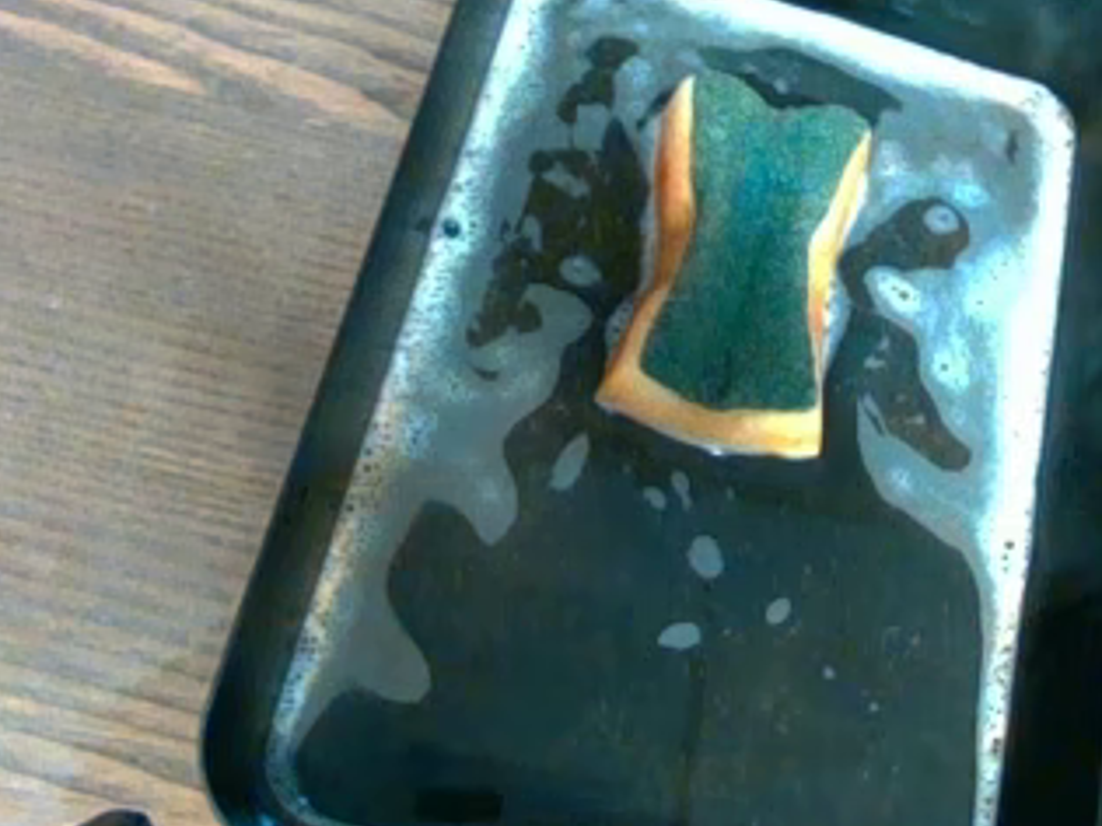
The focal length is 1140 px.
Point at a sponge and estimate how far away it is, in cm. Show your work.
Pixel: (760, 169)
Endpoints: (703, 446), (780, 109)
Apparent span = sqrt((780 - 703)**2 + (446 - 109)**2) = 346 px
Real span ~ 9.0 cm
Depth = focal length * real span / apparent span = 1140 * 9.0 / 346 = 29.7 cm
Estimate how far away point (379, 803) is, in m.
0.254
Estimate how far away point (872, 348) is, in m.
0.309
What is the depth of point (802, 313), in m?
0.278
